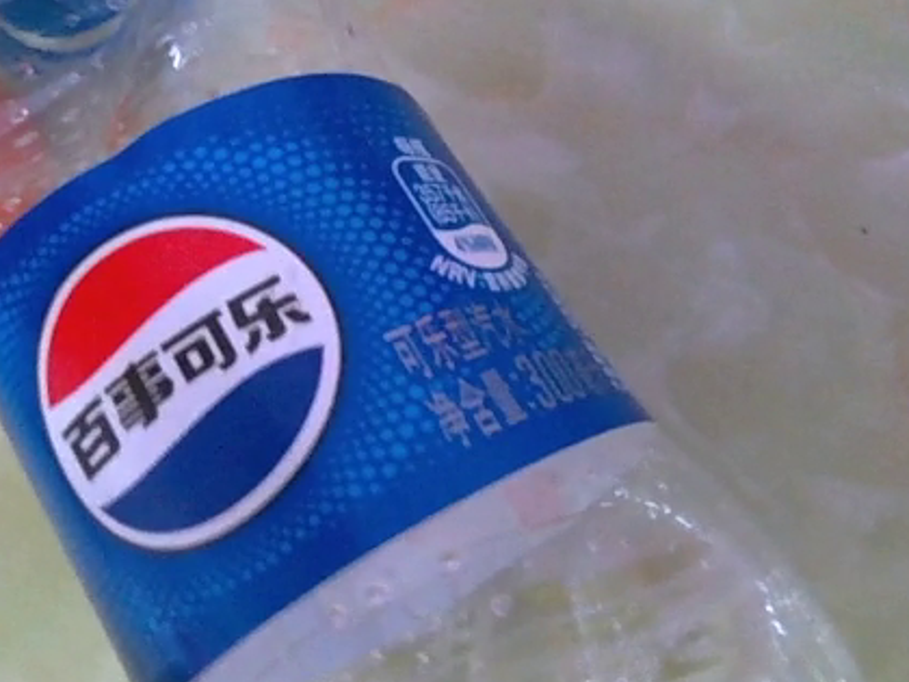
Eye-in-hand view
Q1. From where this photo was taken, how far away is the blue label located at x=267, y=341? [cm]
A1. 7.2 centimetres

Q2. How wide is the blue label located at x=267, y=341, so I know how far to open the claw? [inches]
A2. 2.0 inches

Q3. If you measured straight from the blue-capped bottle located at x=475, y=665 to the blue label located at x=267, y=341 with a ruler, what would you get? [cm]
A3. 3.2 centimetres

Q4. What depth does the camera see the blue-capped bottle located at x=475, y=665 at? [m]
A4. 0.065 metres

